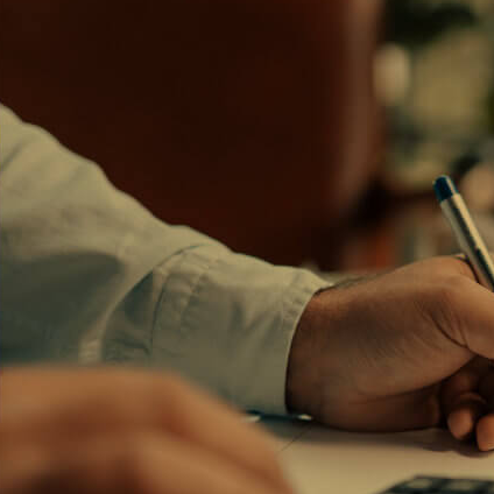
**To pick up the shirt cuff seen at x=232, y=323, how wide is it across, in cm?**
To grasp the shirt cuff seen at x=232, y=323, the gripper must open about 7.5 centimetres.

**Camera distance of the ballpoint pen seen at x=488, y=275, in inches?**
The estimated depth of the ballpoint pen seen at x=488, y=275 from the camera is 27.7 inches.

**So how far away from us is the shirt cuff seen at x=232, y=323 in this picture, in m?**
The camera is separated from the shirt cuff seen at x=232, y=323 by 0.701 metres.

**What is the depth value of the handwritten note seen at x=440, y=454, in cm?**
Looking through the camera, the handwritten note seen at x=440, y=454 is about 64.3 centimetres away.

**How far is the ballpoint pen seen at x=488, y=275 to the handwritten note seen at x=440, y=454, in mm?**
The 3D distance between the ballpoint pen seen at x=488, y=275 and the handwritten note seen at x=440, y=454 comes to 94 millimetres.

